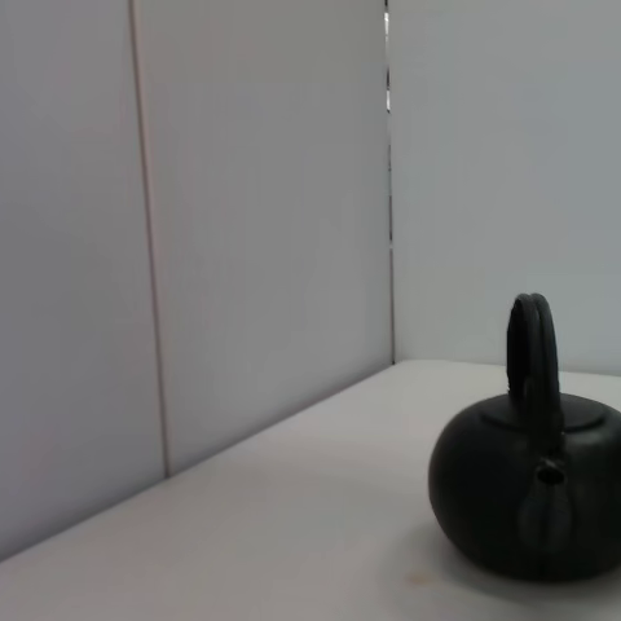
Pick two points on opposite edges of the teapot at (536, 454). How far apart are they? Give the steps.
Physical span ≈ 11.8 cm
Opposite edges: (439, 524), (605, 405)
Apparent span = √((605 − 439)² + (524 − 405)²) = 204 px
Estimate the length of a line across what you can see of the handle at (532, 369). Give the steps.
Physical span ≈ 8.3 cm
Opposite edges: (525, 293), (540, 449)
Apparent span = √((540 − 525)² + (449 − 293)²) = 157 px
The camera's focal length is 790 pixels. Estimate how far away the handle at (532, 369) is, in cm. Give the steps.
Distance from the camera = focal length × physical span / apparent span = 790 × 8.3 / 157 = 41.8 cm
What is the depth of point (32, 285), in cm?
49.9
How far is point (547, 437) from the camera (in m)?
0.41
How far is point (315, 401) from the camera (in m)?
0.81
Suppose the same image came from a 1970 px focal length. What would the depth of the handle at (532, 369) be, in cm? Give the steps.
Distance from the camera = focal length × physical span / apparent span = 1970 × 8.3 / 157 = 104.1 cm
